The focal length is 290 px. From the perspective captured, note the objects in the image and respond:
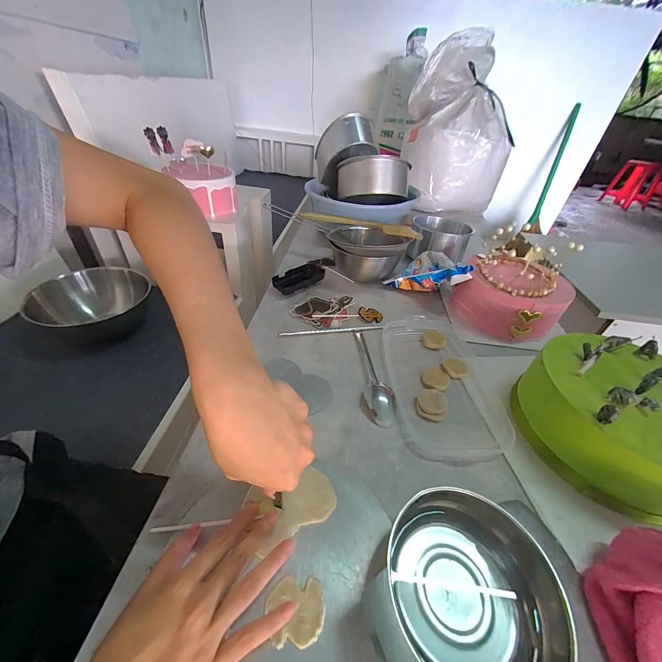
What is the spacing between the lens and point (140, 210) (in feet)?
0.768

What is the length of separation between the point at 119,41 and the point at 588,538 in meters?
2.234

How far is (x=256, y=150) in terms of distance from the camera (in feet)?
7.087

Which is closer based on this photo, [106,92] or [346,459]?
[346,459]

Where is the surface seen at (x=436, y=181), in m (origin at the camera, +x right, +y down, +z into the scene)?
(0.355, -0.501, 0.969)

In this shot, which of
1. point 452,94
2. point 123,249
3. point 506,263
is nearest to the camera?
point 506,263

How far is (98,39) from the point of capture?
1299mm

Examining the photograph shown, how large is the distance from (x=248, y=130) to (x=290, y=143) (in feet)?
1.177

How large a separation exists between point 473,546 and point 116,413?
0.648 m

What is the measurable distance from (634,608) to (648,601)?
1.1 centimetres

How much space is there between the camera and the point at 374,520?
10.85 inches

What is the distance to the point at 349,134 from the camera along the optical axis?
82.2 centimetres

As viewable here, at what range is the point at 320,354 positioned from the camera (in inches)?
17.20

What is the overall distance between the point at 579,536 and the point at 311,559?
0.260 metres

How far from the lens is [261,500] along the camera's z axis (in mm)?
281

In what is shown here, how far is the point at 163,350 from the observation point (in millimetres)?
669

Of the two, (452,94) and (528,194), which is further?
(528,194)

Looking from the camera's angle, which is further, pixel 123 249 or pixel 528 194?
pixel 528 194

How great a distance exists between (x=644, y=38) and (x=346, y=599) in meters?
2.833

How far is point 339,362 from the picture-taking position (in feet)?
1.421

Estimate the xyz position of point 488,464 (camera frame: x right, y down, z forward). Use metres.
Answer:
(0.179, 0.151, 0.329)

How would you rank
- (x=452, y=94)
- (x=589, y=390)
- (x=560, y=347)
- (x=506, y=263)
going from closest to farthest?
(x=589, y=390) < (x=560, y=347) < (x=506, y=263) < (x=452, y=94)

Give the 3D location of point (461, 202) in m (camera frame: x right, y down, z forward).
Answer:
(0.465, -0.455, 1.026)
